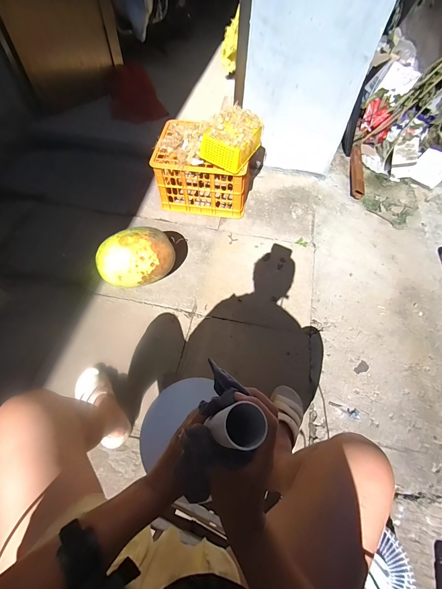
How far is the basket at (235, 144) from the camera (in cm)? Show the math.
Opposite edges: (247, 109), (217, 167)
Physical size ≈ 30.2 cm
Size in the image = √((247 - 217)² + (167 - 109)²) = 65 px
Focal length ≈ 280 px
Depth = focal length · physical size / size in the image = 280 · 30.2 / 65 = 130.1 cm
